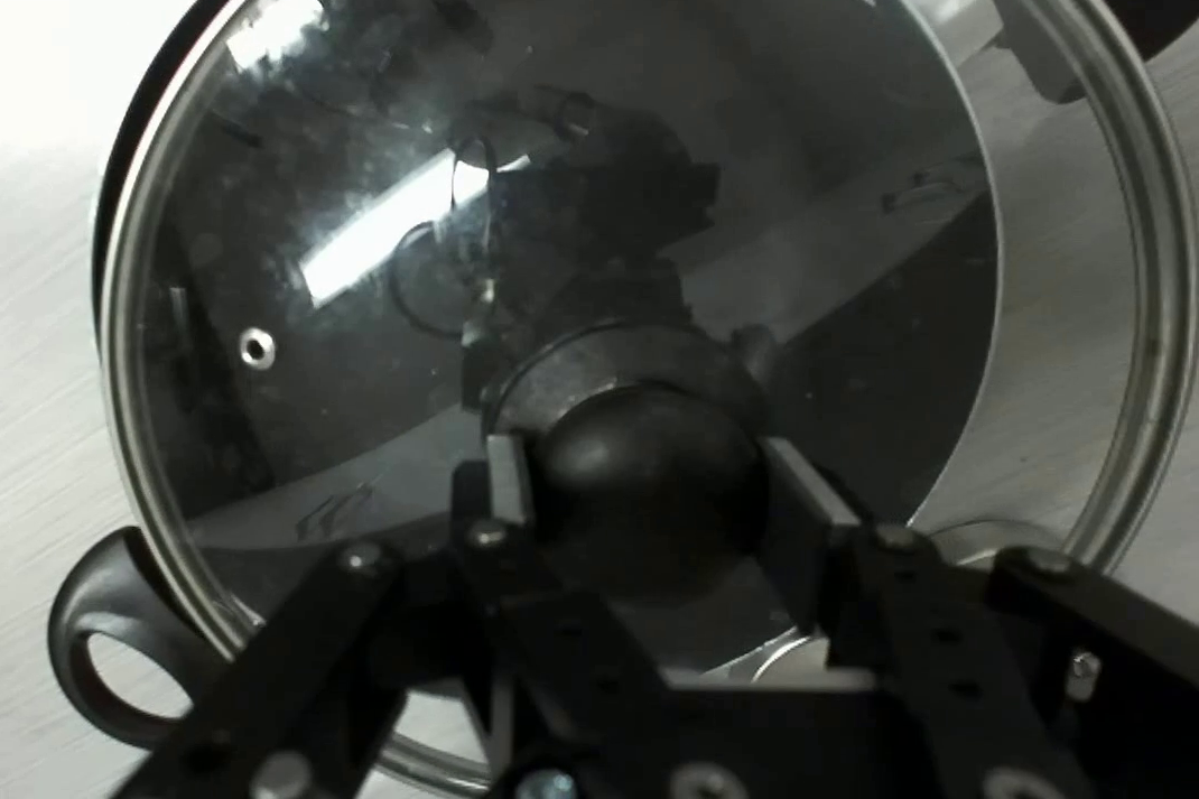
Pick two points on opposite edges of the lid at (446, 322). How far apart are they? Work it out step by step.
Physical size ≈ 22.6 cm
Endpoints: (101, 322), (995, 322)
Size in pixels = 995 - 101 = 894 px
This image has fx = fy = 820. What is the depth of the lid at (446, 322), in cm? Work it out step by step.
Depth = focal length × physical size / size in pixels = 820 × 22.6 / 894 = 20.7 cm
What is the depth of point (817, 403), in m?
0.21
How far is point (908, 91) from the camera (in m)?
0.19
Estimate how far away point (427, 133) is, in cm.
19.1
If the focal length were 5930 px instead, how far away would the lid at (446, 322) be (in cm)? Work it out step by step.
Depth = focal length × physical size / size in pixels = 5930 × 22.6 / 894 = 149.9 cm
